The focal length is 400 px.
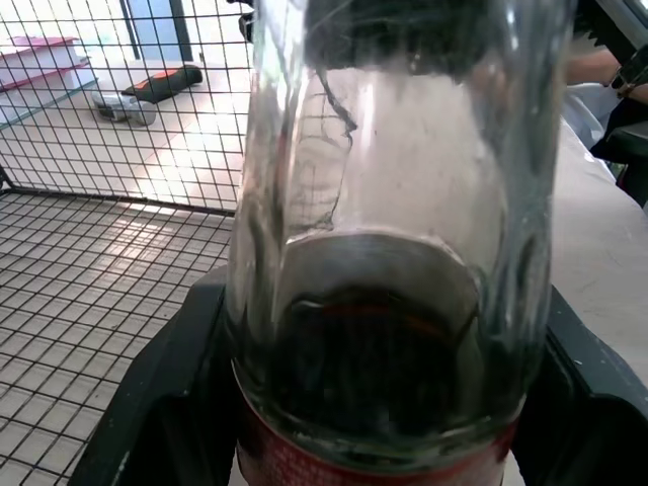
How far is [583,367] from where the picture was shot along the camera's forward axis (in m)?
0.060

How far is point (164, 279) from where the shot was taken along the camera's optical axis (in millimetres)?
255

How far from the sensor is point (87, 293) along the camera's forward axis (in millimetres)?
247

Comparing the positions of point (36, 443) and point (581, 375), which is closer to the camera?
point (581, 375)

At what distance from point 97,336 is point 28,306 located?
0.058 metres

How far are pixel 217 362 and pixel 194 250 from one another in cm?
22.8

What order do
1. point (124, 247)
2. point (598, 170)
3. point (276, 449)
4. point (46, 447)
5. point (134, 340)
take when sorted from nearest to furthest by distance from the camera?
point (276, 449)
point (46, 447)
point (134, 340)
point (124, 247)
point (598, 170)

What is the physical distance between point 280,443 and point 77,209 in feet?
1.104

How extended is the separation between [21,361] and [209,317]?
0.668 feet

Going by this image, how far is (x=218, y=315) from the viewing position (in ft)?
0.225

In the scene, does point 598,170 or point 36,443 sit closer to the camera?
point 36,443

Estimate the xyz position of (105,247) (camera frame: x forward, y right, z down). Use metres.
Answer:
(0.284, -0.156, 0.002)

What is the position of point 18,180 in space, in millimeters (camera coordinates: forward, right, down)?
(357, -277, -58)

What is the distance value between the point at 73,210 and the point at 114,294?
0.408ft

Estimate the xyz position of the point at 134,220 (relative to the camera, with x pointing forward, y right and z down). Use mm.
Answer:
(312, -149, -19)

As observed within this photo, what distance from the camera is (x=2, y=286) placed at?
0.828ft

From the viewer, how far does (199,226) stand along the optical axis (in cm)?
30.2

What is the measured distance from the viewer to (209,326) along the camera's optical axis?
0.217ft

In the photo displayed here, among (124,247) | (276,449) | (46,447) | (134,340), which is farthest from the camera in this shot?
(124,247)

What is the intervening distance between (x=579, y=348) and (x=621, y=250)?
265mm

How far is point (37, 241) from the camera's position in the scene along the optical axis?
0.957ft

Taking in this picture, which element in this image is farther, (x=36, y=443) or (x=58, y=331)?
(x=58, y=331)

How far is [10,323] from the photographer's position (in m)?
0.228
